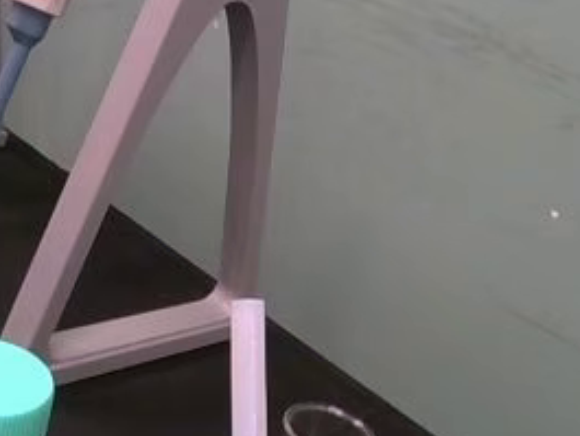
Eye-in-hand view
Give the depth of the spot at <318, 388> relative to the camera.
The camera is 478 millimeters from the spot at <318, 388>.
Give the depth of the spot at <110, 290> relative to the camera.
The camera is 507 millimeters from the spot at <110, 290>.
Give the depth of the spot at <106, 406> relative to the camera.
The camera is 410 millimeters from the spot at <106, 406>.
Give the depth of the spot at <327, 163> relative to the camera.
The camera is 833 millimeters from the spot at <327, 163>.
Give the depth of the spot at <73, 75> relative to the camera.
The camera is 1075 millimeters from the spot at <73, 75>.
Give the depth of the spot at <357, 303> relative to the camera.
The camera is 831 millimeters from the spot at <357, 303>.
